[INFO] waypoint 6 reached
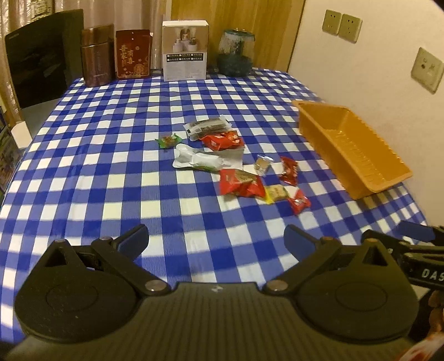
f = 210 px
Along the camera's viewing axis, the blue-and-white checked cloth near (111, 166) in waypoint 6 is 0.310 metres out.
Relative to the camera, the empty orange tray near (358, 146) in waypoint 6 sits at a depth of 0.438 metres.
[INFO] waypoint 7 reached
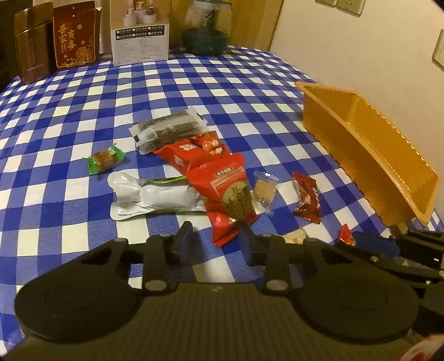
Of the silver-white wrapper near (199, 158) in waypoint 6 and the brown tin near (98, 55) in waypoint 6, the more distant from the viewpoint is the brown tin.
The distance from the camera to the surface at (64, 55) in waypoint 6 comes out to 0.550 metres.
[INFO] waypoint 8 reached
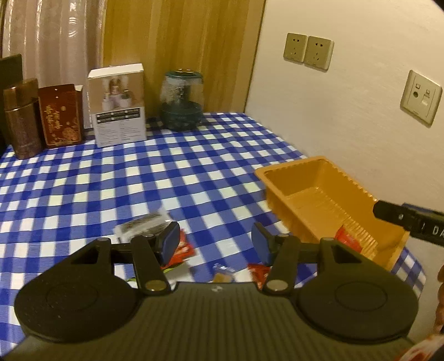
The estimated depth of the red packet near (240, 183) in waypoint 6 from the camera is 0.286 metres.
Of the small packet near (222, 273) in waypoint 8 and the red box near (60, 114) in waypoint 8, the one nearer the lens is the small packet.
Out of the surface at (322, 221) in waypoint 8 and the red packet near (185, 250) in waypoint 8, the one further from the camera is the surface at (322, 221) in waypoint 8.
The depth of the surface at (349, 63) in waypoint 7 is 0.390 metres.
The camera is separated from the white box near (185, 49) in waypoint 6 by 0.517 metres.
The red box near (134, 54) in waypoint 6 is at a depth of 0.509 metres.
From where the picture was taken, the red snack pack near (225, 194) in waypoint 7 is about 0.150 metres away.
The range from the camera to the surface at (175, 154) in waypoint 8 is 0.472 metres.
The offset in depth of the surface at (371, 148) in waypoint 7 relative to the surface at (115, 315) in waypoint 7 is 0.281 metres.
